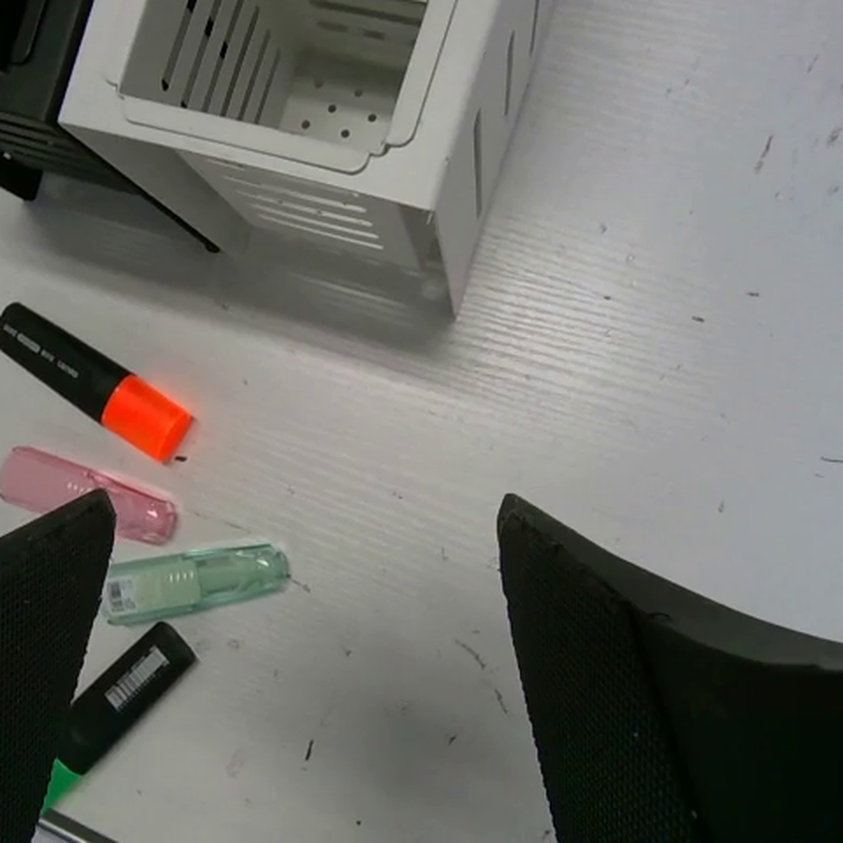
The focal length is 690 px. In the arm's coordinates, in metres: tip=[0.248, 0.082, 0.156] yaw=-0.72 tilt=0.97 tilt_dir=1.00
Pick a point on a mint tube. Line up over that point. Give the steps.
Mint tube: pixel (194, 582)
Spot straight below the gripper: (389, 493)
Error right in the picture ≈ -0.083 m
Error up in the picture ≈ -0.039 m
Picture right, in the arm's axes = (cos(yaw), sin(yaw)) = (cos(-0.72), sin(-0.72)) = (0.752, -0.659)
Picture up, in the arm's axes = (-sin(yaw), cos(yaw)) = (0.659, 0.752)
Move = error right × picture right + error up × picture up = -0.083 × (0.752, -0.659) + (-0.039) × (0.659, 0.752) = (-0.088, 0.025) m
Goal = tip + move = (0.248, 0.082) + (-0.088, 0.025) = (0.160, 0.107) m
Length of the move = √((-0.088)² + 0.025²) = 0.091 m
Lined up already (within 0.02 m)? 0.091 ≥ 0.02, so no
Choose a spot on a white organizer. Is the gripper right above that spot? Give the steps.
White organizer: pixel (324, 109)
Spot straight below the gripper: (389, 493)
Error right in the picture ≈ -0.023 m
Error up in the picture ≈ 0.154 m
Picture right, in the arm's axes = (cos(yaw), sin(yaw)) = (cos(-0.72), sin(-0.72)) = (0.752, -0.659)
Picture up, in the arm's axes = (-sin(yaw), cos(yaw)) = (0.659, 0.752)
Move = error right × picture right + error up × picture up = -0.023 × (0.752, -0.659) + 0.154 × (0.659, 0.752) = (0.084, 0.131) m
Goal = tip + move = (0.248, 0.082) + (0.084, 0.131) = (0.332, 0.213) m
Length of the move = √(0.084² + 0.131²) = 0.156 m
Lined up (within 0.02 m)? 0.156 ≥ 0.02, so no
